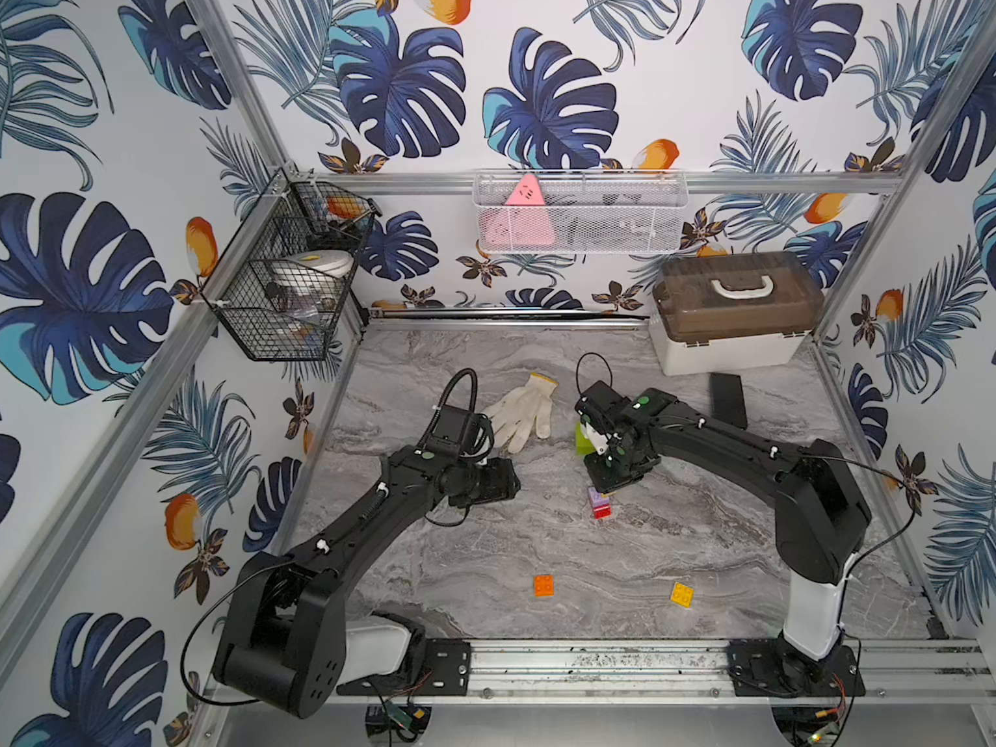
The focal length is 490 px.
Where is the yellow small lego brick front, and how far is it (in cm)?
(682, 594), 82.9 cm
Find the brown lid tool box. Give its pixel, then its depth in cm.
(736, 309), 99.7 cm
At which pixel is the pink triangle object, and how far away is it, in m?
(524, 222), 0.885 m
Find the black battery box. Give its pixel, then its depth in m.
(729, 413), 1.051 m
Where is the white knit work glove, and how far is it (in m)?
(511, 419), 1.053 m
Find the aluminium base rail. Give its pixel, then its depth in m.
(426, 673), 0.751 m
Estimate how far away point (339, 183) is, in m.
0.950
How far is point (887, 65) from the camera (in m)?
0.803
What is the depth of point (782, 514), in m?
0.497
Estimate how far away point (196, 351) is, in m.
0.683
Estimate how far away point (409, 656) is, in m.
0.662
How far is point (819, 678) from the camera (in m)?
0.649
